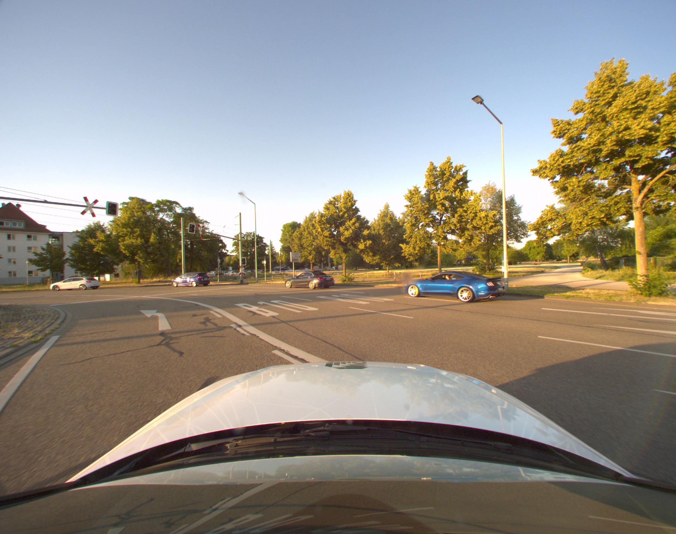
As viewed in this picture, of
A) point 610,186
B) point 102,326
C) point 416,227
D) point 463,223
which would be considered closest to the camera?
point 102,326

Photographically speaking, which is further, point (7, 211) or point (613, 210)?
point (7, 211)

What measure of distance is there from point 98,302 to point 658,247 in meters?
63.7

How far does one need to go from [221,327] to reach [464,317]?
269 inches

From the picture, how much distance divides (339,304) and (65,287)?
3517 cm

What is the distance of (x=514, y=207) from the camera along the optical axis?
22771 millimetres

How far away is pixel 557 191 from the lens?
13.6 m

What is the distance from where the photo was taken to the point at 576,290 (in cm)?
1345

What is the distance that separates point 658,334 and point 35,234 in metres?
94.4

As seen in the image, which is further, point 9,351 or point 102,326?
point 102,326

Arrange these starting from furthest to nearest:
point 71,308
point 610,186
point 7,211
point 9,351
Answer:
1. point 7,211
2. point 610,186
3. point 71,308
4. point 9,351

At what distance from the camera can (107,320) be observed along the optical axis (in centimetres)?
789

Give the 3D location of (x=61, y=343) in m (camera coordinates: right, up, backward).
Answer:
(-6.00, -1.63, -5.40)

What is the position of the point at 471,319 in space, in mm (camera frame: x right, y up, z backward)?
(3716, -1524, -7306)

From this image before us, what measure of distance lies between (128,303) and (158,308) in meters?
3.46

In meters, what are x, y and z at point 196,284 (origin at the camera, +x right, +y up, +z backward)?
(-15.87, -2.06, -27.39)

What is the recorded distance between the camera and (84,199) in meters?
16.8

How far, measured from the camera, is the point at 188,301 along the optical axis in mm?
12434

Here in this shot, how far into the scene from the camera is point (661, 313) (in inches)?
308

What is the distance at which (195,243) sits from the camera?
4872cm

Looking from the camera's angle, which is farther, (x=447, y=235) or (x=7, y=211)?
(x=7, y=211)

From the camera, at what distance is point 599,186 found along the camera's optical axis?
12.3 meters

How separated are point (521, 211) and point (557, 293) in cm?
1324
